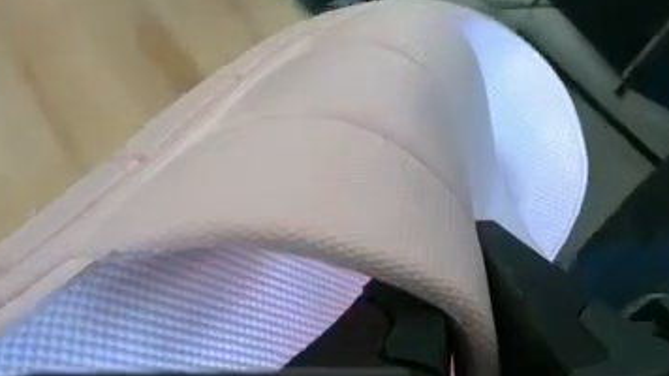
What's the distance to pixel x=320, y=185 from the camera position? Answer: 86 mm
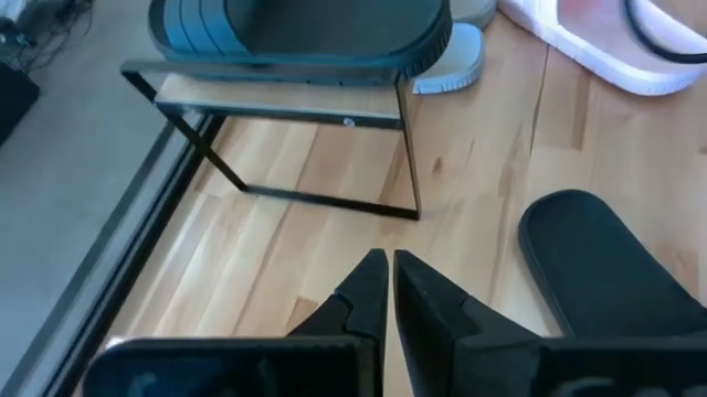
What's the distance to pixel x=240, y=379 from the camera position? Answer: 35 mm
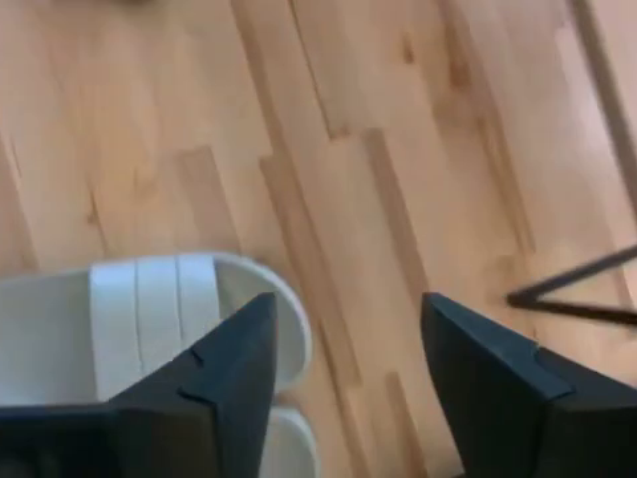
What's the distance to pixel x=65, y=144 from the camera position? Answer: 298 mm
